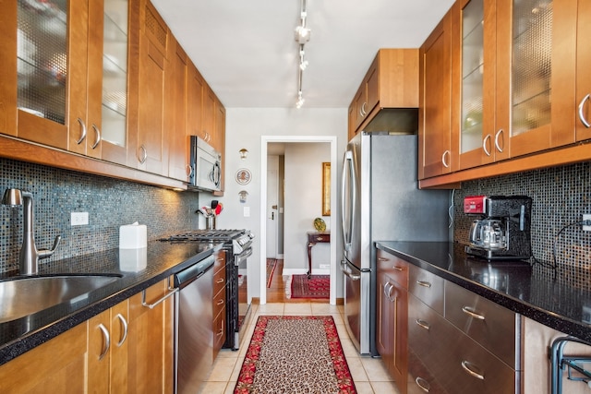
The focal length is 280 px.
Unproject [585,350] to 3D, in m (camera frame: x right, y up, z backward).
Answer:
(0.77, -0.41, -0.75)

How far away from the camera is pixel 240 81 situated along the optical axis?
9.33ft

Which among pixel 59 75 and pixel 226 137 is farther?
pixel 226 137

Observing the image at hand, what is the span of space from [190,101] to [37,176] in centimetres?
136

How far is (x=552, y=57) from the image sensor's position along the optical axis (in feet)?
3.51

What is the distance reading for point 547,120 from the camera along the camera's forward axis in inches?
43.1

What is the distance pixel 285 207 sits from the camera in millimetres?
5160

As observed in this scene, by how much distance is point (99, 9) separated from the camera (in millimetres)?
1289

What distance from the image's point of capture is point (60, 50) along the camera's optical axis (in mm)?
1110

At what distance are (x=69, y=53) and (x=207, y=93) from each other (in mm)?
1814

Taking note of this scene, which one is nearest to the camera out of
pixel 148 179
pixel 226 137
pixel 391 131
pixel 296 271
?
pixel 148 179

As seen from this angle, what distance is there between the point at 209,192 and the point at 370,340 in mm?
2375

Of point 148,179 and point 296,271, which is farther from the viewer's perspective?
point 296,271

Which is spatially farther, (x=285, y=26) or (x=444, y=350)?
(x=285, y=26)

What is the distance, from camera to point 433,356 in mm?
1360

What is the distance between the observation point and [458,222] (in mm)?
2230

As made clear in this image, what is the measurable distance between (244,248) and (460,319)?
1.89 metres

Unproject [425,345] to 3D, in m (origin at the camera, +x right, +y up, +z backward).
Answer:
(0.67, -0.77, -1.45)

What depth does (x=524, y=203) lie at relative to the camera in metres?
1.51

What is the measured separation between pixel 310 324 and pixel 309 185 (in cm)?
273

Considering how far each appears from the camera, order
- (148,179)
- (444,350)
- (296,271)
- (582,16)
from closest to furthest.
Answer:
(582,16) < (444,350) < (148,179) < (296,271)

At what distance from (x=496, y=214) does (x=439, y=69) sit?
3.47 feet

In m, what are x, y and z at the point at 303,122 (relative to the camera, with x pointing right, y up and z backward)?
(0.10, 0.95, -3.58)
